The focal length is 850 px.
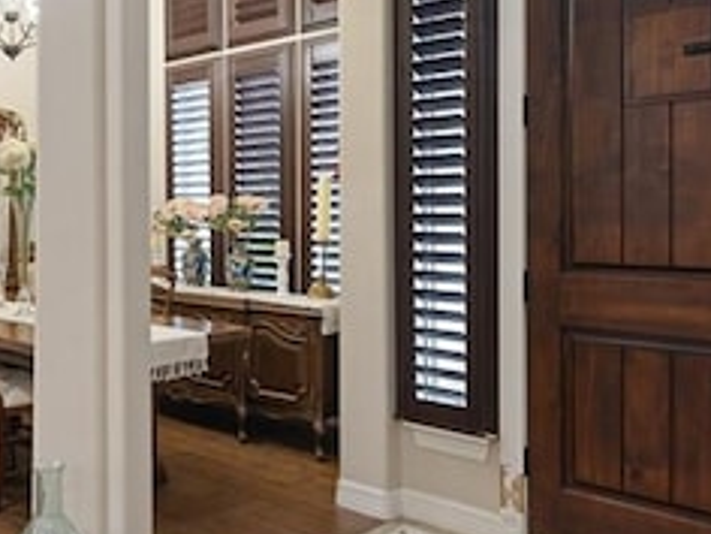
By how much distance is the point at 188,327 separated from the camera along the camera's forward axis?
3.65 metres

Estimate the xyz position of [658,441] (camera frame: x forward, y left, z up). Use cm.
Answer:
(317, -93, -55)

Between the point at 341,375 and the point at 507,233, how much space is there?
95cm

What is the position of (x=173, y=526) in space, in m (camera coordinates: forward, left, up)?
(3.39, 0.74, -1.02)

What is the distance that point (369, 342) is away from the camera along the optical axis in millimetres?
3684

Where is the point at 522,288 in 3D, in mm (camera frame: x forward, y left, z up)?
(3375, -561, -65)

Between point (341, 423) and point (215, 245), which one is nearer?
point (341, 423)

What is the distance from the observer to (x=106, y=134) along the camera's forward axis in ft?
7.54

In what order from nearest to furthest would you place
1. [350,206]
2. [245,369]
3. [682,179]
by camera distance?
[682,179], [350,206], [245,369]

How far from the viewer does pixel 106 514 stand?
7.87ft

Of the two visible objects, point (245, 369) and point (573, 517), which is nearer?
point (573, 517)

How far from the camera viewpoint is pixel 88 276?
231cm

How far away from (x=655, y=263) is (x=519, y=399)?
0.69 meters

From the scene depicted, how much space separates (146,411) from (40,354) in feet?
1.14

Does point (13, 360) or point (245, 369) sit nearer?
point (13, 360)

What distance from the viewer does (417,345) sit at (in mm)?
3605

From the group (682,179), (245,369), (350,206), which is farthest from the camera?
(245,369)

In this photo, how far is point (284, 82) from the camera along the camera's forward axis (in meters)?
4.83

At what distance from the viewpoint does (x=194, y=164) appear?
17.3 ft

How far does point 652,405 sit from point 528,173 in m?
0.87

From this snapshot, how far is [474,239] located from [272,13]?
2.12 metres

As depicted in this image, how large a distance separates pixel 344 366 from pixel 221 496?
2.58ft

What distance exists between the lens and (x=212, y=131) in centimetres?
516
